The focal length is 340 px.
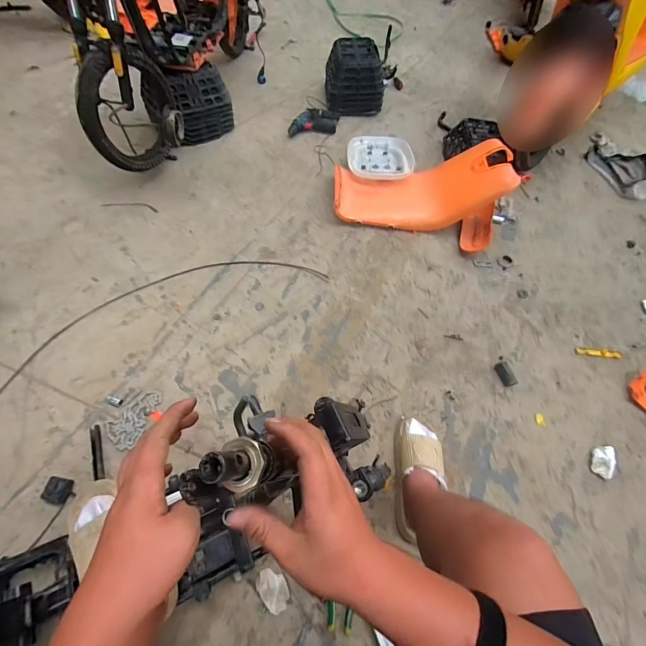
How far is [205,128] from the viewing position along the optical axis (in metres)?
1.42

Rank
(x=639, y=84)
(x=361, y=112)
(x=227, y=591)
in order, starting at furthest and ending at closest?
(x=639, y=84) → (x=361, y=112) → (x=227, y=591)

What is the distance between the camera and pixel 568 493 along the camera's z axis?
0.87 metres

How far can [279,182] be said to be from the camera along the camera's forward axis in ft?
4.46

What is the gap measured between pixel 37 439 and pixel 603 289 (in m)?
1.77

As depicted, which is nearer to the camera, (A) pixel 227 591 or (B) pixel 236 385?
(A) pixel 227 591

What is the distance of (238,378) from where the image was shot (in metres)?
0.95

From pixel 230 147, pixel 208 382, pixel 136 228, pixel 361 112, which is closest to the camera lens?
pixel 208 382

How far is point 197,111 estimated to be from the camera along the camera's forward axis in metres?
1.39

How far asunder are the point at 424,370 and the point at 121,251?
3.518 ft

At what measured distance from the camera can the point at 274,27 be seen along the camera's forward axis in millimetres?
2087

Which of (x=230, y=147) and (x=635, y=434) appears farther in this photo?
(x=230, y=147)

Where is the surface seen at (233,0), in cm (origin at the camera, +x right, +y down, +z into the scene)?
(-39.6, -143.2, 150.7)

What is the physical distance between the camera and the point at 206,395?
0.93 m

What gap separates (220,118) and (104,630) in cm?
164.1

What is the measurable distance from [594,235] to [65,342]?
1.89 metres

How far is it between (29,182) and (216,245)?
753mm

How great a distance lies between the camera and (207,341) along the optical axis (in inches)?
39.63

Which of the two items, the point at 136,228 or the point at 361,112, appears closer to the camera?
the point at 136,228

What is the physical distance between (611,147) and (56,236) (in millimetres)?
2261

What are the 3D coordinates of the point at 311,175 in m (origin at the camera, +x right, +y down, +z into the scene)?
(-0.047, -0.608, 1.395)

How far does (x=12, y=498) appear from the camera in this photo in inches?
30.12

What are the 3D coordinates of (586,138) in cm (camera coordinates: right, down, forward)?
(123.9, -86.7, 159.2)
